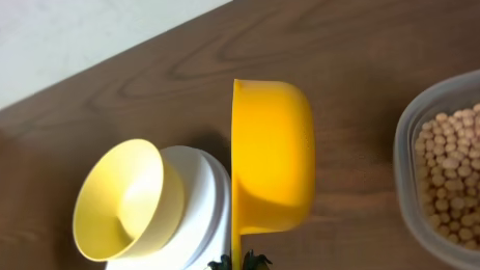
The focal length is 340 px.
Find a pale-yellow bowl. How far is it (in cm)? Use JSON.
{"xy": [131, 200], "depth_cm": 36.2}
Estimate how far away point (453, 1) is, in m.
0.310
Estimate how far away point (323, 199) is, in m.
0.294
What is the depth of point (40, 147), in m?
0.637
